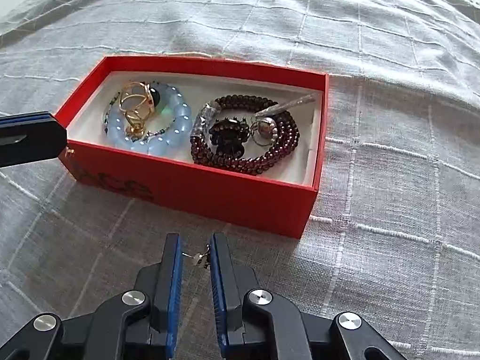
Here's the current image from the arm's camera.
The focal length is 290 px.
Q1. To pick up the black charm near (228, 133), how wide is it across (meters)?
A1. 0.021 meters

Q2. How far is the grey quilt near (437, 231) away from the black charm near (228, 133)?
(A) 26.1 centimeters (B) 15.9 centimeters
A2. B

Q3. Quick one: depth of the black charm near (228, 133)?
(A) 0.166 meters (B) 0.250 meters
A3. A

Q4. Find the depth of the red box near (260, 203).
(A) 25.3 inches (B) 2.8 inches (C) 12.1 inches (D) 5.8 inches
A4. D

